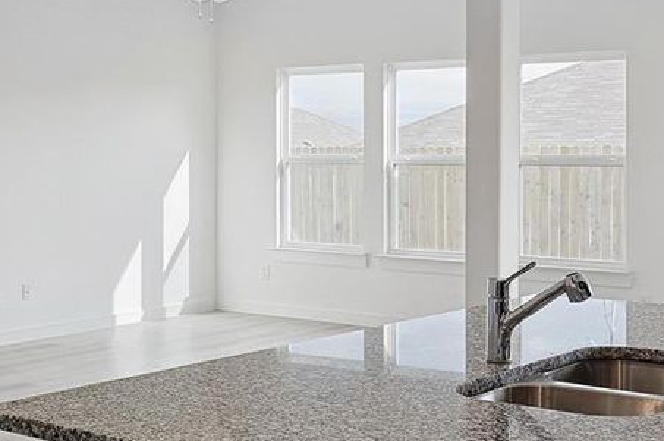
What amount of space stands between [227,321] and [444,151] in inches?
82.9

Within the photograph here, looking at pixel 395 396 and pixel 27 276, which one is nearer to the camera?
pixel 395 396

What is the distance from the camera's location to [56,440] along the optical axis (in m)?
1.91

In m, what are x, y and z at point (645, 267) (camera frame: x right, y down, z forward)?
(2.01, 0.30, 7.61)

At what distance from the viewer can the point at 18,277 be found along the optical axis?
7.98 metres

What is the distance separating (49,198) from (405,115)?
8.81 feet

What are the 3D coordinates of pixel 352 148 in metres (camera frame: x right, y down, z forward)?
(0.16, -0.56, 9.04)

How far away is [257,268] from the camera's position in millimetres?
9445

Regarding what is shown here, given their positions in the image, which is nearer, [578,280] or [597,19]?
[578,280]

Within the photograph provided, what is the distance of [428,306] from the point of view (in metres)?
8.59

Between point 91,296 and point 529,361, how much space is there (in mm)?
6329

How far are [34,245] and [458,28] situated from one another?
3351mm

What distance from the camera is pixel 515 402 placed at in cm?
251

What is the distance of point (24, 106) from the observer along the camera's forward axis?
7958 mm

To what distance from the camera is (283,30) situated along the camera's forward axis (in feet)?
30.0

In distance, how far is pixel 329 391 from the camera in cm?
224

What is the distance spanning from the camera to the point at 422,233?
28.4 ft

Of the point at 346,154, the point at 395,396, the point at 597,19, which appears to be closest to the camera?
the point at 395,396

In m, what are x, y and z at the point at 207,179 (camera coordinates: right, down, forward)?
(-1.02, -0.34, 9.52)

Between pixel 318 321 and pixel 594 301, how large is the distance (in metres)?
5.53

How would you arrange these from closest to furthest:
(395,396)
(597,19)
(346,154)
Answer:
(395,396), (597,19), (346,154)

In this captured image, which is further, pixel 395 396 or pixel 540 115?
pixel 540 115

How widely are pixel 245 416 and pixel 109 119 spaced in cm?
682
